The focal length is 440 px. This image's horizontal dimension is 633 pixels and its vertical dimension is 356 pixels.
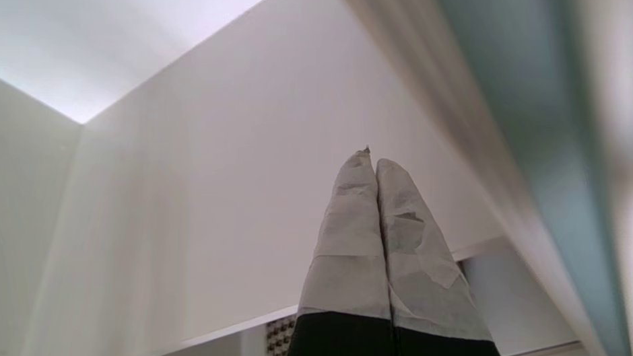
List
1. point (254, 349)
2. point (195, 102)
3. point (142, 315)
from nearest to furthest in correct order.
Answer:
1. point (142, 315)
2. point (195, 102)
3. point (254, 349)

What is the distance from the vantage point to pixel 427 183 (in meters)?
0.355

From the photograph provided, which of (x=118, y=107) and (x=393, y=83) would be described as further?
(x=118, y=107)

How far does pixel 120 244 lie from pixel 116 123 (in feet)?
0.874

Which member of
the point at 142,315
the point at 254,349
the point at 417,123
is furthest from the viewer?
the point at 254,349

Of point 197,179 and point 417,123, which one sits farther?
point 197,179

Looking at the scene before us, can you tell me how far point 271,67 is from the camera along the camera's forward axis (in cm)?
55.9

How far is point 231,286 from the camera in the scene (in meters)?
0.434

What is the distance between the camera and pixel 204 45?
2.260 ft

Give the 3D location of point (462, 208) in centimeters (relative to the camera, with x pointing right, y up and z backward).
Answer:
(11.3, -2.4, -32.8)

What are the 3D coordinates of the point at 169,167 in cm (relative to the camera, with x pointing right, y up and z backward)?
(-19.9, 1.3, -59.7)

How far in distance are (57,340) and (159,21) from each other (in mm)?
468

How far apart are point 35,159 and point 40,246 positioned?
0.495 ft

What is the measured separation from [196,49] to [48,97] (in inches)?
11.87

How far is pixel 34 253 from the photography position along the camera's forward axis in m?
0.678

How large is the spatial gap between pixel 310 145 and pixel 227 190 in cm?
11.8

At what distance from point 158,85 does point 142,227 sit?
0.884 feet

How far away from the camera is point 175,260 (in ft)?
1.653

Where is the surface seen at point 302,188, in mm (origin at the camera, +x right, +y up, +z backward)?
(-14, -10, -437)

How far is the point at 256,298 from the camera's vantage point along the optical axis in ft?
1.334

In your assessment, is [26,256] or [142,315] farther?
[26,256]

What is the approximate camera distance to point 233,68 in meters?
0.610

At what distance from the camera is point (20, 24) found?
654 mm
